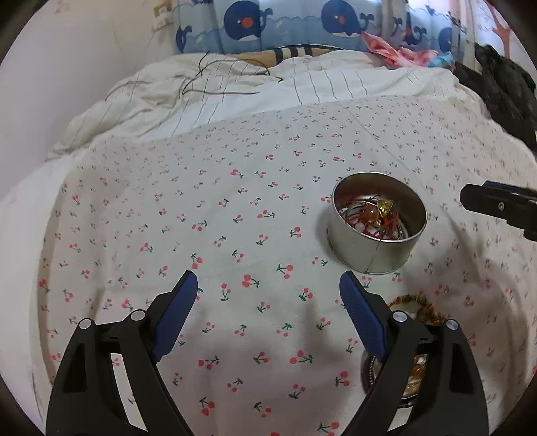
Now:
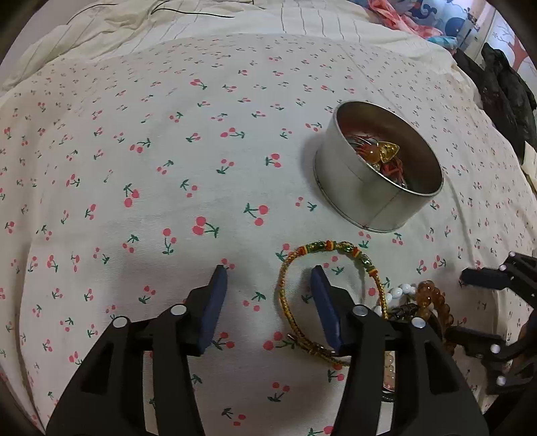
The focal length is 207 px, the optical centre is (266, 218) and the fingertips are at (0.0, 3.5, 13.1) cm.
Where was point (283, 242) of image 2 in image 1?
[304, 287]
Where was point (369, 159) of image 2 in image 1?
[370, 218]
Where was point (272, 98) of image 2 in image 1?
[293, 179]
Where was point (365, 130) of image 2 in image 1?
[369, 193]
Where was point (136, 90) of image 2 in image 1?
[187, 177]
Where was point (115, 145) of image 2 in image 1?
[179, 224]
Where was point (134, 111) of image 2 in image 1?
[190, 197]
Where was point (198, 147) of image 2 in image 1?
[242, 226]
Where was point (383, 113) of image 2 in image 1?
[379, 177]
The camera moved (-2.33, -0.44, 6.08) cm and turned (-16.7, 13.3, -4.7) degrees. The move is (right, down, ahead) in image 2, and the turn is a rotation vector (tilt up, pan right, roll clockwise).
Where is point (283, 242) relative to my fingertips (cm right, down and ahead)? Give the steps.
Match in image 1: (304, 287)
Lens distortion: too large to triangulate
Estimated depth ≈ 12.8 cm
Right of the camera = (x − centre x) × depth / focal length = (283 − 266) × 12.8 / 207 = 1.1 cm
Down from the camera = (y − centre y) × depth / focal length = (242 − 218) × 12.8 / 207 = 1.5 cm
From the fingertips = (right, down, depth) − fingertips = (1.1, 1.5, 12.8) − (0.0, 3.5, 13.1) = (1.1, -2.0, -0.3) cm
Would the fingertips close on that exact spot? no
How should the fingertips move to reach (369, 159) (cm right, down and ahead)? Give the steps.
Match in image 1: (370, 218)
Lens distortion: significant, but it mostly cancels in the depth
Without the rotation = (370, 218) rotated by (16.7, -13.3, 4.7) degrees = (320, 165)
Parallax in x = 320 − 369 = -49 px
Pixels from centre = 320 − 266 = 54 px
Depth = (focal length × move right − pixels from centre × move ahead) / parallax = (207 × (-2.33) − 54 × 6.08) / (-49) = (-482.31 − 328.32) / (-49) = -810.63 / (-49) = 16.5 cm
Right of the camera ≈ 9.3 cm
Down from the camera ≈ -5.3 cm
From the fingertips = (right, down, depth) − fingertips = (9.3, -5.3, 16.5) − (0.0, 3.5, 13.1) = (9.3, -8.8, 3.4) cm
Would the fingertips close on that exact spot? no
